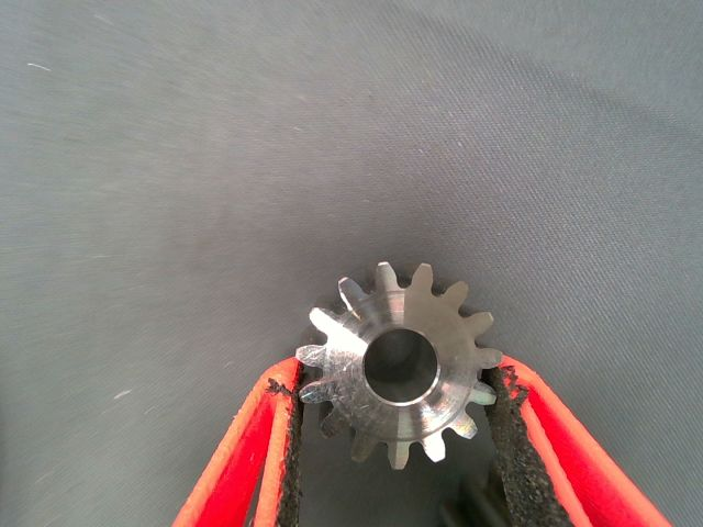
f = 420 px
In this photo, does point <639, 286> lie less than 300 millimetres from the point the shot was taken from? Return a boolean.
True
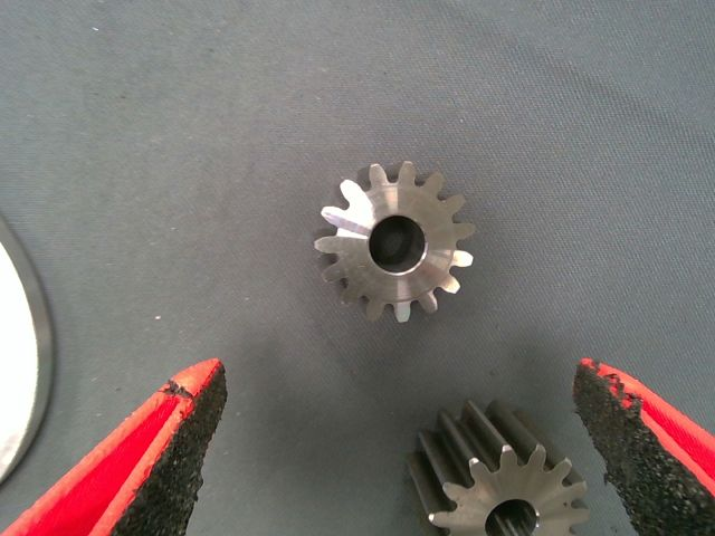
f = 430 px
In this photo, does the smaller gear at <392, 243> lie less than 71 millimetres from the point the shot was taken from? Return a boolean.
False
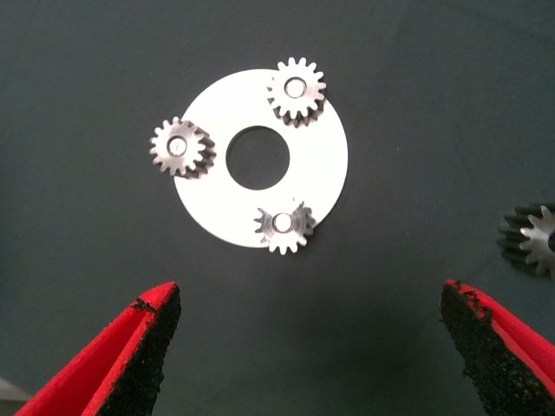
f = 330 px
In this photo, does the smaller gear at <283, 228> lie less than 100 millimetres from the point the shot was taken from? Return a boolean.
False
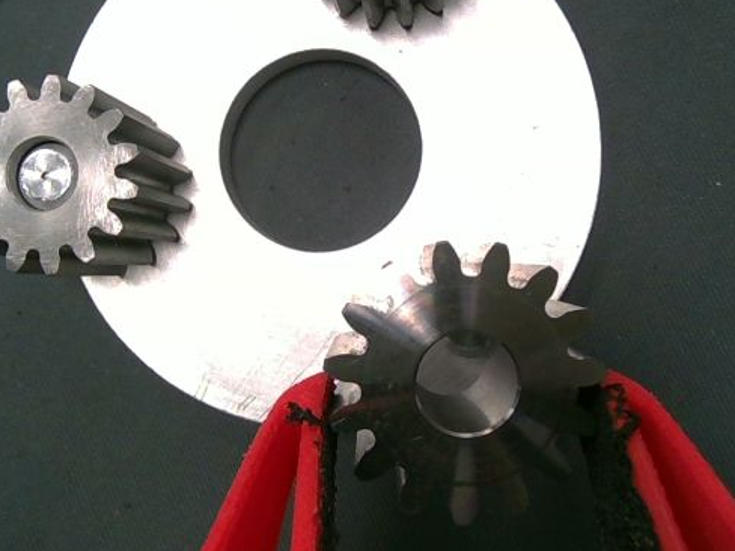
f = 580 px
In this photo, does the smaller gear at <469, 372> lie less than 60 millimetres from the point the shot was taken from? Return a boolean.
False
